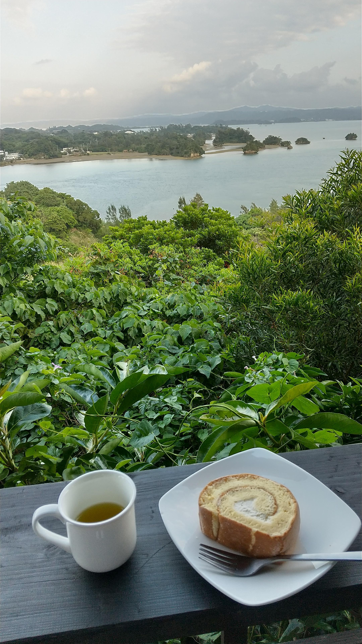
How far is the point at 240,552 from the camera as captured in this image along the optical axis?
1.15 feet

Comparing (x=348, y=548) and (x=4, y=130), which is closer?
(x=348, y=548)

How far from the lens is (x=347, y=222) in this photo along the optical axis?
124 cm

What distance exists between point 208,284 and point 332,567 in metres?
3.00

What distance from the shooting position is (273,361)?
86 cm

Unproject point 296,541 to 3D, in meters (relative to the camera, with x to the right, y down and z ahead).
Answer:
(0.10, 0.20, 0.35)

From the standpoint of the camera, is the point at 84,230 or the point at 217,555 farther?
the point at 84,230

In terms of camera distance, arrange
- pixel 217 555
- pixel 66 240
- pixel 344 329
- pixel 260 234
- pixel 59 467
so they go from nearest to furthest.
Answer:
pixel 217 555, pixel 59 467, pixel 344 329, pixel 260 234, pixel 66 240

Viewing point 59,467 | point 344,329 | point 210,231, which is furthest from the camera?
point 210,231

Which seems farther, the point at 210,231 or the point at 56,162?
the point at 56,162

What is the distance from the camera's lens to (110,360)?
1.11 metres

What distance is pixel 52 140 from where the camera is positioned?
6965mm

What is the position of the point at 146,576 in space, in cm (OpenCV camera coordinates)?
(-3, 22, 34)

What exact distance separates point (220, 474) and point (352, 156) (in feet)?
3.74

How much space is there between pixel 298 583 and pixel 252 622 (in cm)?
6

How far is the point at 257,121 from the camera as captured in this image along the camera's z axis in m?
7.29

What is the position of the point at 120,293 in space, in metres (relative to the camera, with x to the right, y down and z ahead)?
(-0.29, -0.13, 1.89)

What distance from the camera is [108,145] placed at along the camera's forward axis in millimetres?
7070

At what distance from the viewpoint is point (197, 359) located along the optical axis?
3.34 ft

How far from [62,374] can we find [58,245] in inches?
76.8

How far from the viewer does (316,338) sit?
1.15 m

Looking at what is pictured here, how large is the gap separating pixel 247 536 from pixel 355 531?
0.10 meters

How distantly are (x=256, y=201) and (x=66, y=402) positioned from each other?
20.0 ft
